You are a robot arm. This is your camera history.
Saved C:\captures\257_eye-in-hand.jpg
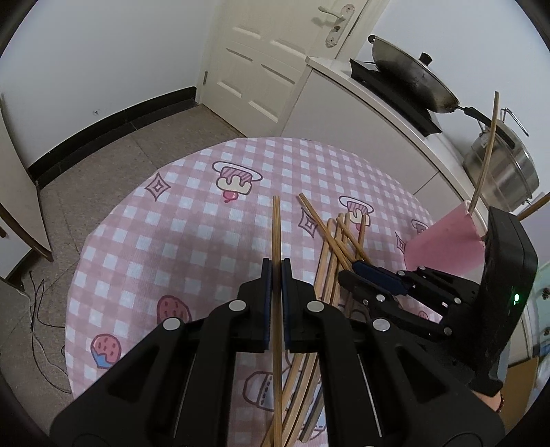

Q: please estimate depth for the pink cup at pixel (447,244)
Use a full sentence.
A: The depth of the pink cup at pixel (447,244) is 7.0 inches.
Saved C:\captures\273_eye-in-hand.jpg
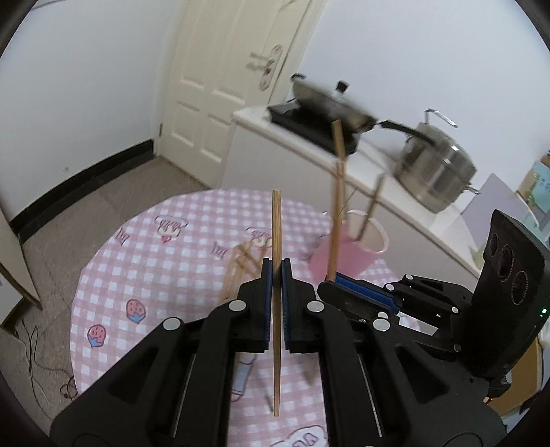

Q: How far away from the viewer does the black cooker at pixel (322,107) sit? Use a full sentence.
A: In this image, the depth of the black cooker at pixel (322,107) is roughly 21.6 inches.
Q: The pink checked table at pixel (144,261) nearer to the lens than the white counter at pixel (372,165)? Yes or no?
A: yes
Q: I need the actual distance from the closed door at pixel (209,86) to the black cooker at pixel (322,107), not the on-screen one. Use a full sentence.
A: Between the closed door at pixel (209,86) and the black cooker at pixel (322,107), the distance is 33.1 inches.
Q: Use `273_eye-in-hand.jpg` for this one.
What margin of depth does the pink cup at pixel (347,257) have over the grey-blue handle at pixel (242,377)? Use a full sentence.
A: Along the viewing axis, the pink cup at pixel (347,257) lies beyond the grey-blue handle at pixel (242,377) by 3.3 inches.
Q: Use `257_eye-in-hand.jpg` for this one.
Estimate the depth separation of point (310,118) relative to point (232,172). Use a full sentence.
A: Relative to the camera, point (310,118) is deeper than point (232,172) by 11.1 inches.
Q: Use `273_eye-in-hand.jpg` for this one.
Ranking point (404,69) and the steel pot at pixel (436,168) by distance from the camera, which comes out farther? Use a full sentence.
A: Comparing point (404,69) with the steel pot at pixel (436,168), the object at greater depth is point (404,69).
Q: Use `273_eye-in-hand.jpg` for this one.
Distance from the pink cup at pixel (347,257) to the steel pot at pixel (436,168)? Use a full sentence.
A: The estimated distance from the pink cup at pixel (347,257) to the steel pot at pixel (436,168) is 19.6 inches.
